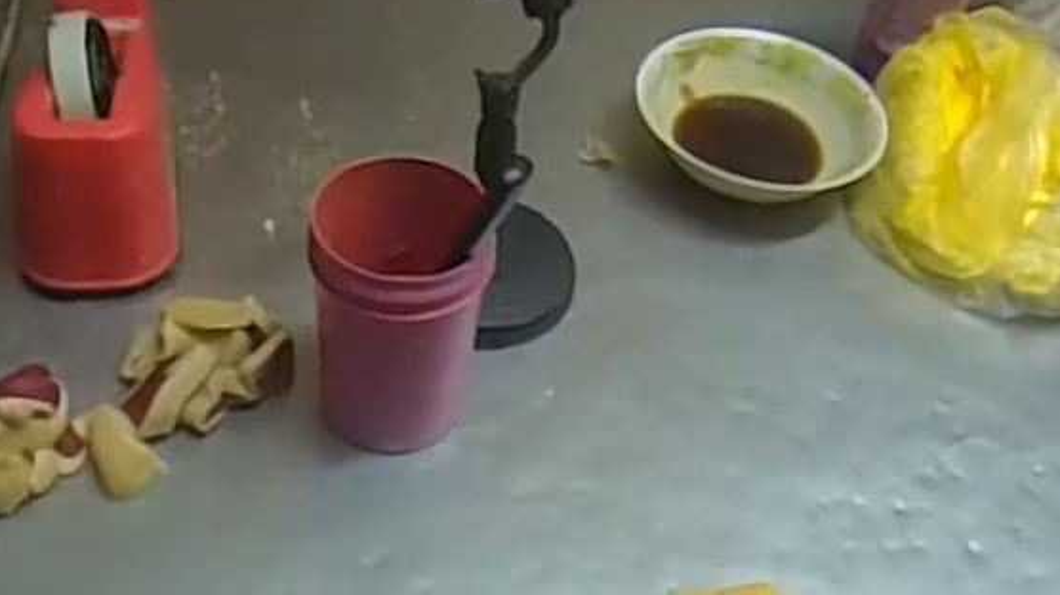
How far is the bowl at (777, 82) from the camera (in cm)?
87.1
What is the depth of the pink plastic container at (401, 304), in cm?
64.3
